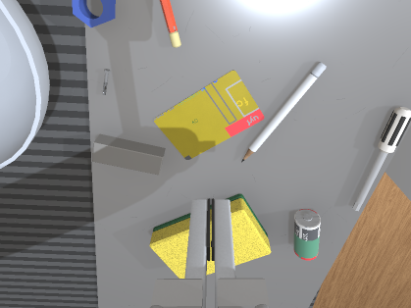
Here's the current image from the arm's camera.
sensor-to-sponge located at x=243, y=237 distance (inches) = 11.6
point x=98, y=105 distance from lens (inches) = 9.6
depth at the bolt located at x=105, y=80 (inches) = 8.9
farther of the nut located at x=82, y=5 and the card located at x=210, y=116 = card
larger camera distance point x=167, y=178 or point x=227, y=97 = point x=167, y=178
depth to the block located at x=128, y=154 (inches) = 9.9
camera proximity point x=148, y=52 vs point x=100, y=195 = point x=148, y=52
